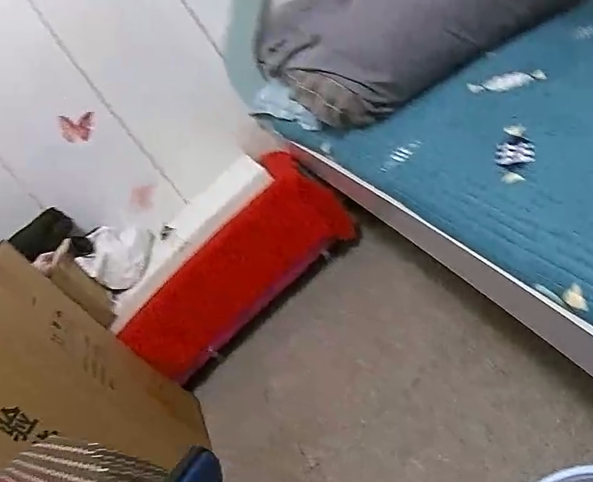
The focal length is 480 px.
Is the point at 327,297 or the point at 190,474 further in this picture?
the point at 327,297

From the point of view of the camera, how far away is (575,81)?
784 mm

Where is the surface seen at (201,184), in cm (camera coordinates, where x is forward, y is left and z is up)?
(173.5, 35.0, 20.8)

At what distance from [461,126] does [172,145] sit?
3.556 ft

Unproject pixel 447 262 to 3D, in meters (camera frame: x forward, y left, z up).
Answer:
(0.846, -0.274, -0.036)

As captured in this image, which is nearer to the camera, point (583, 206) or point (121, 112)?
point (583, 206)

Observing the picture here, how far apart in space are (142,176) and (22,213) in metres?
0.474

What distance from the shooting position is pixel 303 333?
4.768ft

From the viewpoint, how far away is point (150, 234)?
5.519 ft

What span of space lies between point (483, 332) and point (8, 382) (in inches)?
45.69

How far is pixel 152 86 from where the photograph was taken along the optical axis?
1558 millimetres

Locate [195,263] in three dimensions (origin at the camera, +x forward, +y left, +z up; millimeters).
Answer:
(1441, 308, -61)

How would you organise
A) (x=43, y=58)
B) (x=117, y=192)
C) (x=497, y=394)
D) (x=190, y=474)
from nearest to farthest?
(x=190, y=474), (x=497, y=394), (x=43, y=58), (x=117, y=192)

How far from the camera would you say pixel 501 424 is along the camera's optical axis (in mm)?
848

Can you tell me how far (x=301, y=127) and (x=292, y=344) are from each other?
2.140 ft

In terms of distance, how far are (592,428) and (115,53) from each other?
5.629ft

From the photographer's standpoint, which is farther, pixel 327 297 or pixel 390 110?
pixel 327 297

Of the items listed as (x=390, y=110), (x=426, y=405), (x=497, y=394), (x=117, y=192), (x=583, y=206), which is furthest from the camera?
(x=117, y=192)

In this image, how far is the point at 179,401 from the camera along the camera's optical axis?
1431 millimetres

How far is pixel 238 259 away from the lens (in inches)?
58.26

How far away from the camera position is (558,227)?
0.559 m

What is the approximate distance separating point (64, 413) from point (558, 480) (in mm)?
1102

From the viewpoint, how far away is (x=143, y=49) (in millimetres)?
1501
